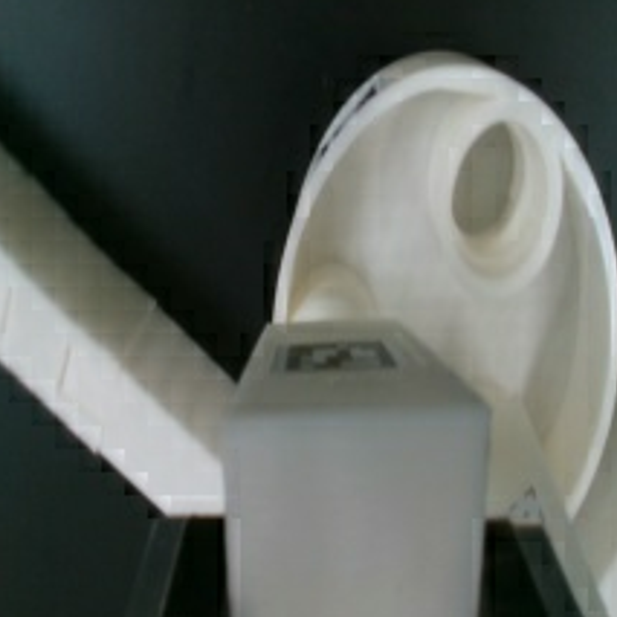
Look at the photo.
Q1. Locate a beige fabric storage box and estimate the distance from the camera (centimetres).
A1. I'd need a view that shows the beige fabric storage box, and this one doesn't.

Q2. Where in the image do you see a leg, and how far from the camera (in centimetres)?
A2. (117, 392), 14.8 centimetres

